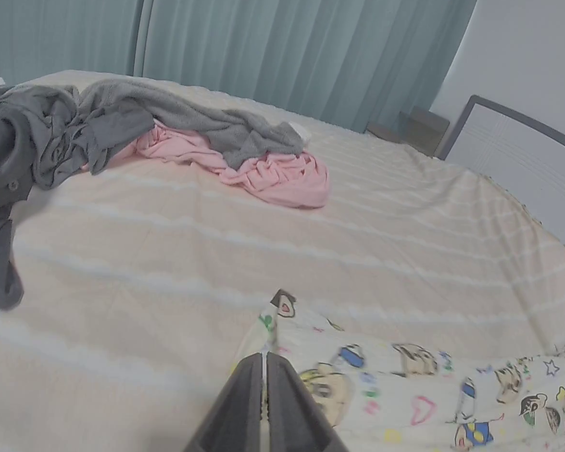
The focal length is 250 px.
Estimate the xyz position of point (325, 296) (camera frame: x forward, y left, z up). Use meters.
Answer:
(0.233, -0.042, -0.068)

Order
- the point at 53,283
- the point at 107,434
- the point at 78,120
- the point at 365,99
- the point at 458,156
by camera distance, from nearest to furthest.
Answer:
1. the point at 107,434
2. the point at 53,283
3. the point at 78,120
4. the point at 458,156
5. the point at 365,99

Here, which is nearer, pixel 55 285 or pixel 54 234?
pixel 55 285

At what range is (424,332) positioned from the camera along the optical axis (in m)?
0.233

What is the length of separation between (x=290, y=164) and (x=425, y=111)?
153.4 cm

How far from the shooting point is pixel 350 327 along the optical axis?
0.698 ft

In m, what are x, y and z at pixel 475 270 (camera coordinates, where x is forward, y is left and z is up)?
(0.390, -0.355, -0.080)

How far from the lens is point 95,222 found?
0.208 m

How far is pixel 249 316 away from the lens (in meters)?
0.189

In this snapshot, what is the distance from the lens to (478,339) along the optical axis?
24.9 cm

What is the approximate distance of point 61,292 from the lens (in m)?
0.141

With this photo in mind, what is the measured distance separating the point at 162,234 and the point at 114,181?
11.9cm

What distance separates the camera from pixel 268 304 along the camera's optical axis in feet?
0.672

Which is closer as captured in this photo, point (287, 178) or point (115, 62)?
point (287, 178)

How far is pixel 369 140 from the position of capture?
104.3 centimetres

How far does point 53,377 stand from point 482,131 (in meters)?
1.638

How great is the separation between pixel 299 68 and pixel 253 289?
4.296 feet

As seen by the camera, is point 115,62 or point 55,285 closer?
point 55,285

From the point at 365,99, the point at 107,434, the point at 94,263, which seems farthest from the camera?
the point at 365,99

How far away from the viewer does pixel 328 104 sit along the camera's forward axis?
133.5 centimetres

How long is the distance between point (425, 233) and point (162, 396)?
1.552 feet

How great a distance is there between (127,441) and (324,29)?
1.516 meters

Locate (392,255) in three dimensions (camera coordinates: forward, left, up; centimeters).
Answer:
(33.5, -15.5, -4.1)
